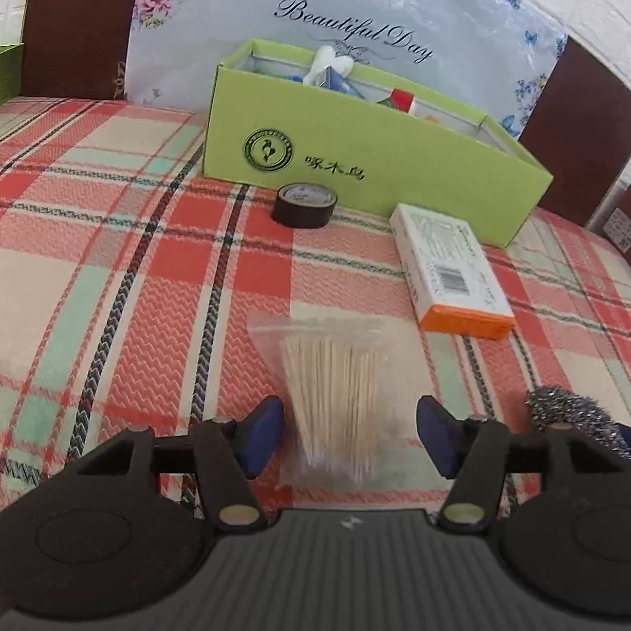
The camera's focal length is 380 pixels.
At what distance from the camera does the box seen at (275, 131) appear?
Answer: about 9.4 inches
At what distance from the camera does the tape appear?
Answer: about 9.5 inches
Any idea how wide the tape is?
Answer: about 1.6 inches
